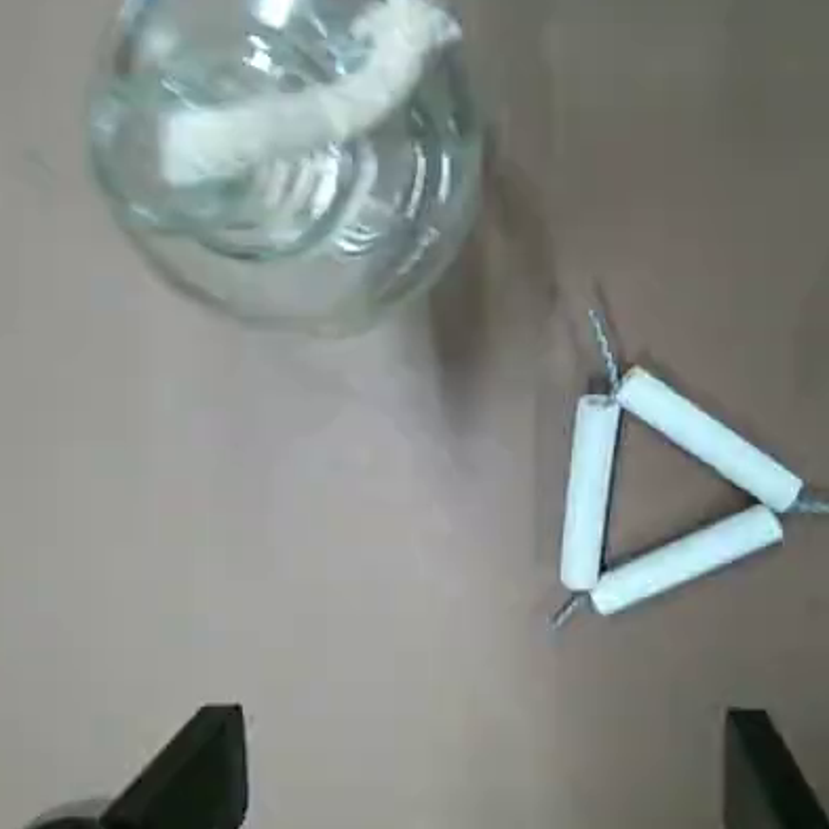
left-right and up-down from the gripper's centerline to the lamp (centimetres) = left by 3, then up by 10
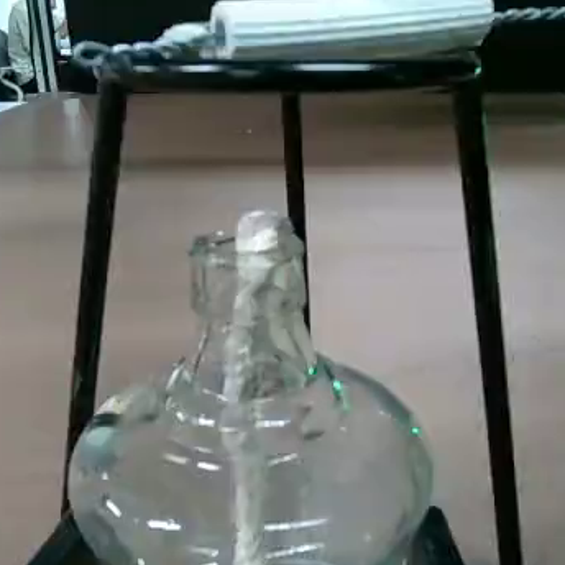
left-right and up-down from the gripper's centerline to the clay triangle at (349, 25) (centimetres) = right by 2, then up by 11
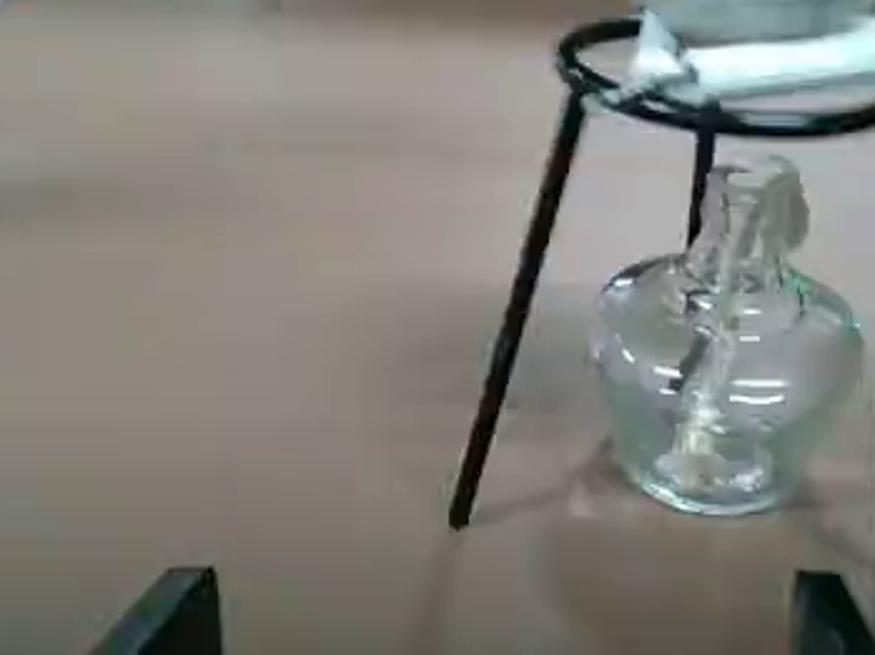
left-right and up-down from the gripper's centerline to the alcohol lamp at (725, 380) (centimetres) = right by 5, then up by 1
